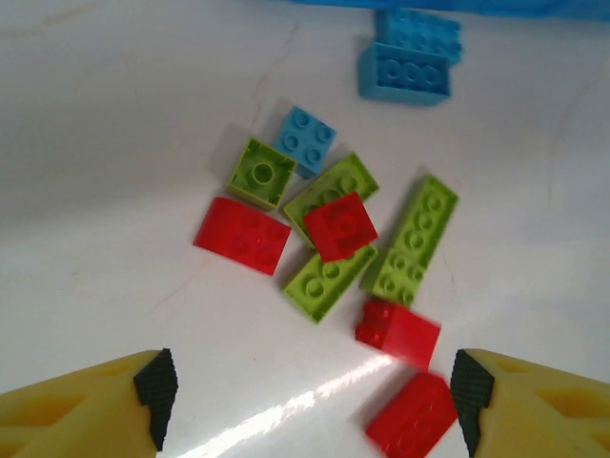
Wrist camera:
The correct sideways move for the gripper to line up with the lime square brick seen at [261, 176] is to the left.
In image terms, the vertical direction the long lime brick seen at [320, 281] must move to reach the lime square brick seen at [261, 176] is up.
